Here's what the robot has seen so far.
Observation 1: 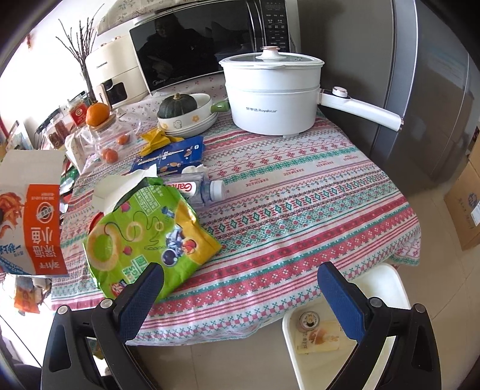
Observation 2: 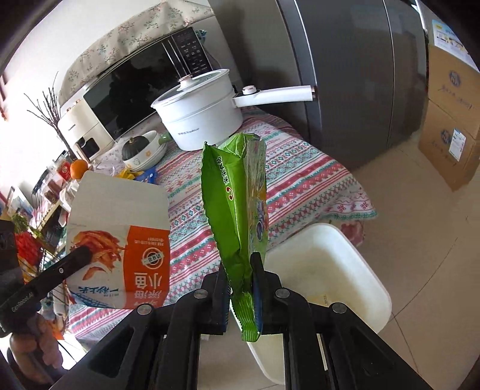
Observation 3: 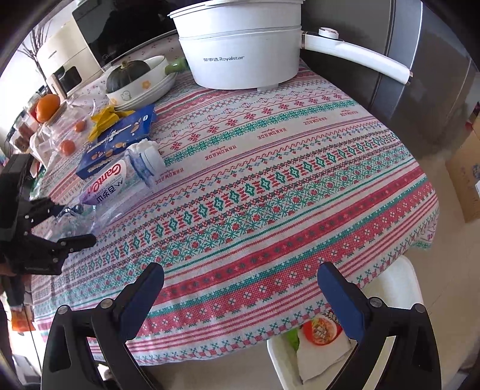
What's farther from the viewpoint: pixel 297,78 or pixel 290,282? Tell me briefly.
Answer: Pixel 297,78 is the more distant one.
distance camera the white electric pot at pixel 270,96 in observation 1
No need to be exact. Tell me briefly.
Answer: Roughly 30 centimetres from the viewpoint.
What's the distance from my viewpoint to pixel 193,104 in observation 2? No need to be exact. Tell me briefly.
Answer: I'd estimate 36 centimetres.
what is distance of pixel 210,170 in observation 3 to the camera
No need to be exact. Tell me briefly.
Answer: Pixel 210,170 in observation 3 sits about 21 centimetres away.
